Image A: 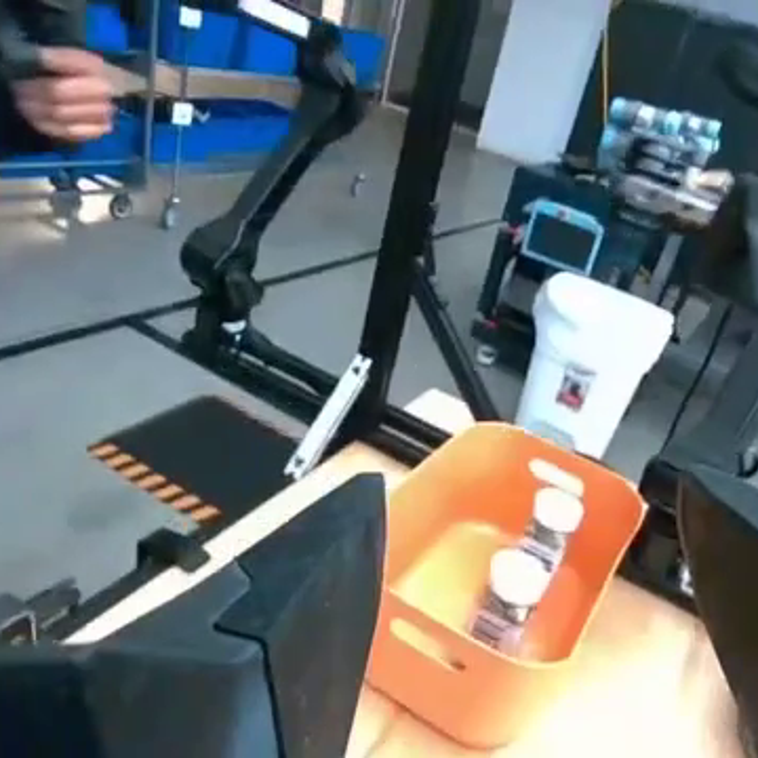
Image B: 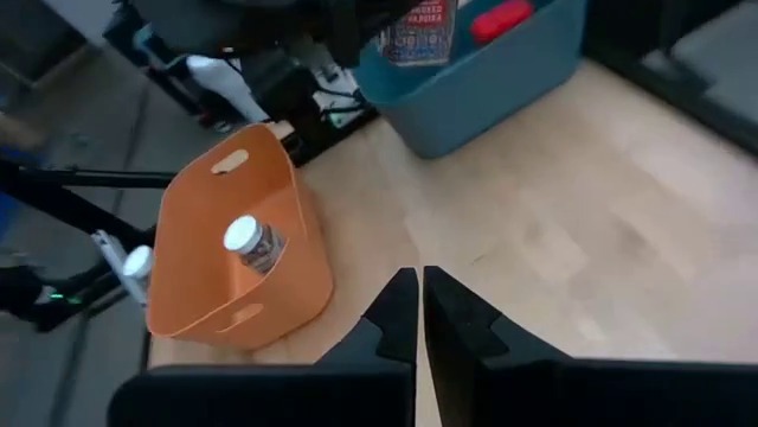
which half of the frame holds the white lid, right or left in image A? right
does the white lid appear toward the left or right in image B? left
